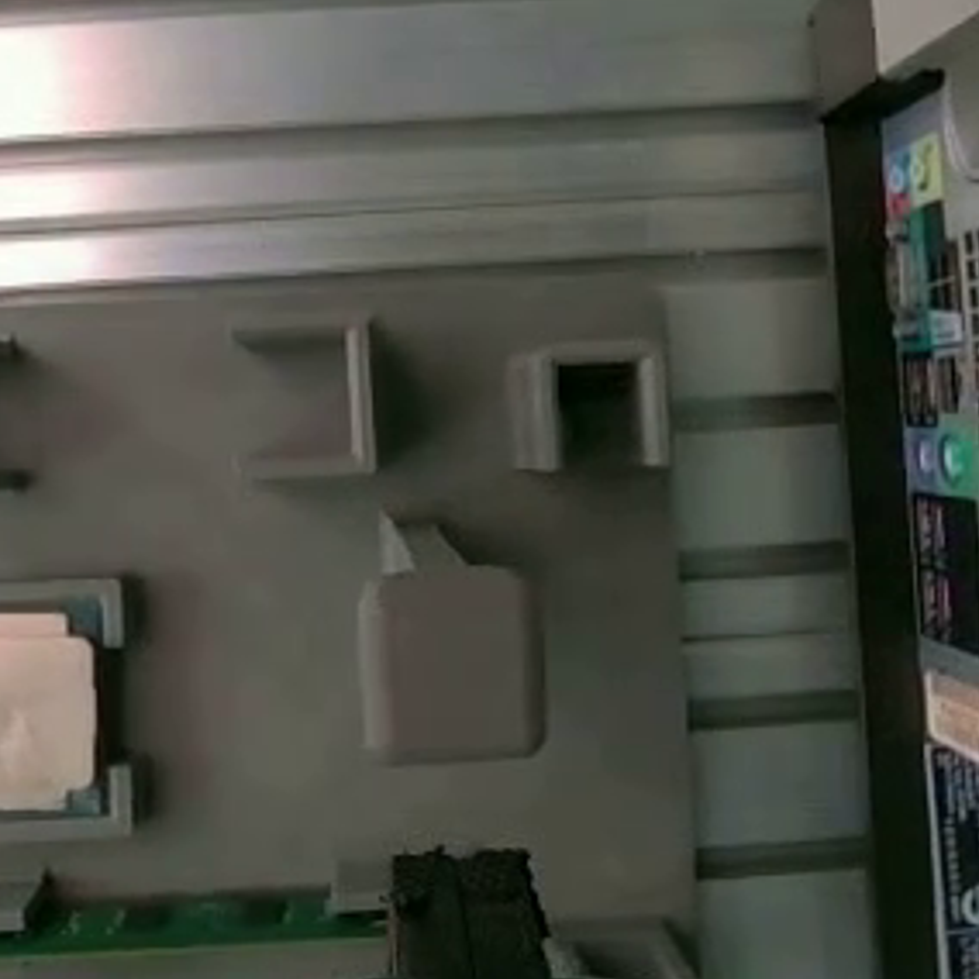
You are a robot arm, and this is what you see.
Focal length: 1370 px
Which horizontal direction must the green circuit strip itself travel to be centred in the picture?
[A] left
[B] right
[B] right
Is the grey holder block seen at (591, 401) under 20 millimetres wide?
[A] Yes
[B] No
[B] No
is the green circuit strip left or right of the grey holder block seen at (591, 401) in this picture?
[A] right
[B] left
[B] left
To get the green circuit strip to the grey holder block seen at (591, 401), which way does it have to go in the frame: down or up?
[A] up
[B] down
[A] up
